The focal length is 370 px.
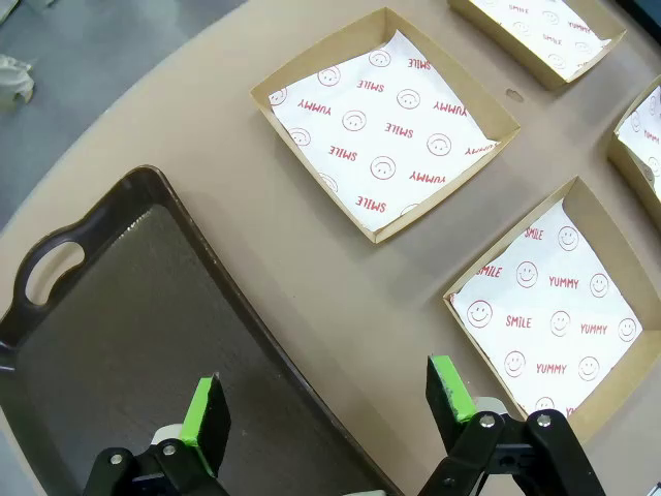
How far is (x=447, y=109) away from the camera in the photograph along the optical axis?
0.259 meters

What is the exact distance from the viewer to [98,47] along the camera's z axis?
1022 millimetres

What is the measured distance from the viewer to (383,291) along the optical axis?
0.801 ft

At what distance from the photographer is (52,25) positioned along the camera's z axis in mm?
1115

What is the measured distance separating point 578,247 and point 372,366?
17.4 cm

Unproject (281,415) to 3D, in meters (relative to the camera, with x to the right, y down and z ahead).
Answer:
(-0.033, 0.109, 0.234)

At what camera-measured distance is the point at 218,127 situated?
0.912ft

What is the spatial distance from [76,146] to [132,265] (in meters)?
0.151

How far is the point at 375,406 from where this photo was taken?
23.3 cm

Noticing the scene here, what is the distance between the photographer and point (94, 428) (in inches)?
9.71

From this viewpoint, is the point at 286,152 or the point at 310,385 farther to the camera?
the point at 286,152

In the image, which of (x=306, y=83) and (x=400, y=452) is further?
(x=306, y=83)

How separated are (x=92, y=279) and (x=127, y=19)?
1.276 meters

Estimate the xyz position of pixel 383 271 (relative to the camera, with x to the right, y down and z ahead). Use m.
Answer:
(0.036, 0.012, 0.246)

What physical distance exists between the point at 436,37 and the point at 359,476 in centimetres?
34.4

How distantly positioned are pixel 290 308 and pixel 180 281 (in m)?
0.085

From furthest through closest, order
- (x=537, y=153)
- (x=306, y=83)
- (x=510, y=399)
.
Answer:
(x=306, y=83)
(x=537, y=153)
(x=510, y=399)

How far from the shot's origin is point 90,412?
9.81 inches

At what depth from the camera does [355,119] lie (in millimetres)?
264

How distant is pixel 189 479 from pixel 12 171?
1480mm

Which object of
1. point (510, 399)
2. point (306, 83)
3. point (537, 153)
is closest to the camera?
point (510, 399)

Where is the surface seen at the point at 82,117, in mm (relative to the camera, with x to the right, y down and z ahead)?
(-801, -439, 968)

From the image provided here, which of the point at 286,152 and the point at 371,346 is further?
the point at 286,152
